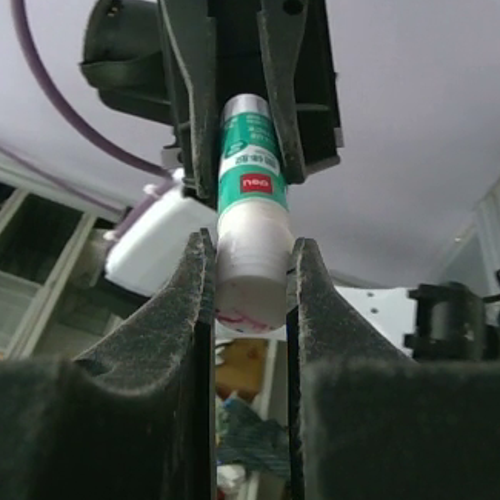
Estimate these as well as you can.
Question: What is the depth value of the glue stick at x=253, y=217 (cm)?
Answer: About 14.6 centimetres.

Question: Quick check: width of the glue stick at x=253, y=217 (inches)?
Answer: About 0.7 inches.

